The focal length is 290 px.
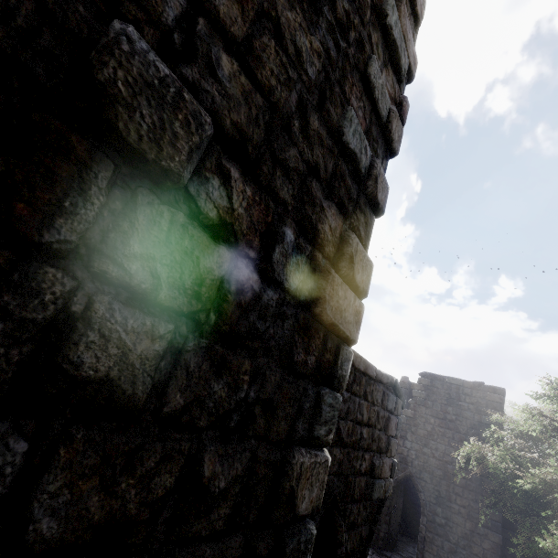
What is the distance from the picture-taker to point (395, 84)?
322cm

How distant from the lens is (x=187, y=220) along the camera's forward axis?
1224mm

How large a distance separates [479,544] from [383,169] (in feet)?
64.2

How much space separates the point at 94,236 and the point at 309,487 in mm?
1916

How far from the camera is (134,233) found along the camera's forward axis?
3.47ft

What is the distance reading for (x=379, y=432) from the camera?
611cm

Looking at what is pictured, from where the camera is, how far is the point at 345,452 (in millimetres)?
4919

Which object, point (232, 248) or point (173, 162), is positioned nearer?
point (173, 162)

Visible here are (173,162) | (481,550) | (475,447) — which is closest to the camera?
(173,162)

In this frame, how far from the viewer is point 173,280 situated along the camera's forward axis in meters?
1.18

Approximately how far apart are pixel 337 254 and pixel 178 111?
149 centimetres

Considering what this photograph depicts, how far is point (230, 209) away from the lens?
1411mm

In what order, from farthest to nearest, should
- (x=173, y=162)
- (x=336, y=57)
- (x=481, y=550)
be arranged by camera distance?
(x=481, y=550) → (x=336, y=57) → (x=173, y=162)

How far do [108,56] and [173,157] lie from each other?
0.34 m

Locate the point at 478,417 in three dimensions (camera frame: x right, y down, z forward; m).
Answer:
(10.89, 7.56, 16.26)

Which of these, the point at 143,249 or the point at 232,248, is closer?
the point at 143,249

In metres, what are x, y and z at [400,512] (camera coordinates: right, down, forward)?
(6.98, 13.49, 17.20)

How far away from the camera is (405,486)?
68.3 ft

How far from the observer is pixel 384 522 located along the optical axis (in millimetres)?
16148

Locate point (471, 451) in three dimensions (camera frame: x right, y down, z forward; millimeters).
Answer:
(7461, 6688, 11570)

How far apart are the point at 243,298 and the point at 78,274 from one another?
74cm

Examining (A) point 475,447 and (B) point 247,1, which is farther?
(A) point 475,447

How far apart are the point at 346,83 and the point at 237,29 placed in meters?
1.21
